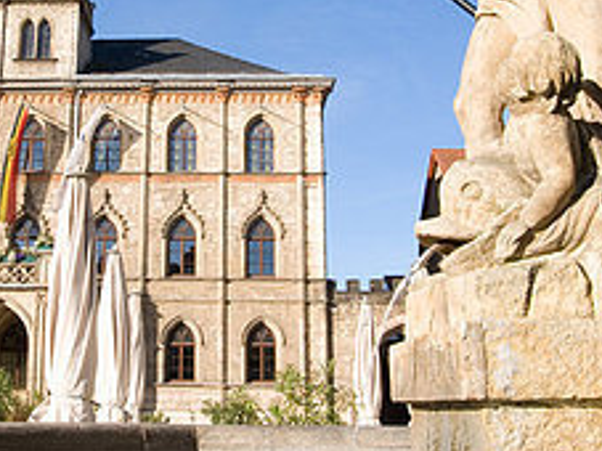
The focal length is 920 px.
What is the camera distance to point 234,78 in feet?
97.8

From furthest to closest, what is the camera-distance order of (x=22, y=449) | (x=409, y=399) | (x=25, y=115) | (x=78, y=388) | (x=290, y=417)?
(x=25, y=115)
(x=290, y=417)
(x=78, y=388)
(x=22, y=449)
(x=409, y=399)

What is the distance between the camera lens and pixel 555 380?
11.1 ft

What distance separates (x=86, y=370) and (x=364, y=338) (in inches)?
276

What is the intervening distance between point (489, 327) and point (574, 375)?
316 millimetres

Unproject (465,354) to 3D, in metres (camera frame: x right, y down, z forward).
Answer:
(0.57, 0.44, 3.44)

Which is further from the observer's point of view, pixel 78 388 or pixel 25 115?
pixel 25 115

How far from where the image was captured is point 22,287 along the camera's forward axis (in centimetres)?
2631

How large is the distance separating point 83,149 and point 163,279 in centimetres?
1451

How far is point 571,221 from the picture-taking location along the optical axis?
12.4ft

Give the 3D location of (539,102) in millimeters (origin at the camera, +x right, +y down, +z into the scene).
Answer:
(929, -495, 3744)

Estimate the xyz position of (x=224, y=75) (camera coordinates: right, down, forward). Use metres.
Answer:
(-2.54, -4.92, 29.87)

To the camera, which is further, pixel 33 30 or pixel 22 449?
pixel 33 30

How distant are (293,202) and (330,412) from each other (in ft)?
38.8

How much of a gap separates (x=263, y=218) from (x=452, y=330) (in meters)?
25.8

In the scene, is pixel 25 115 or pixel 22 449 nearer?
pixel 22 449

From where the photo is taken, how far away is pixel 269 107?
30041 millimetres

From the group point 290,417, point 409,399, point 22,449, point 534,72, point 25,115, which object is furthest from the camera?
point 25,115

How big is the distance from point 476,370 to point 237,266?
25.7 m

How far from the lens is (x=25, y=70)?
98.0ft

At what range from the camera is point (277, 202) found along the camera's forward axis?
29422 millimetres

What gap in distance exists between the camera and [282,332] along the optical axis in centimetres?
2863

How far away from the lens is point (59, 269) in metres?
14.0
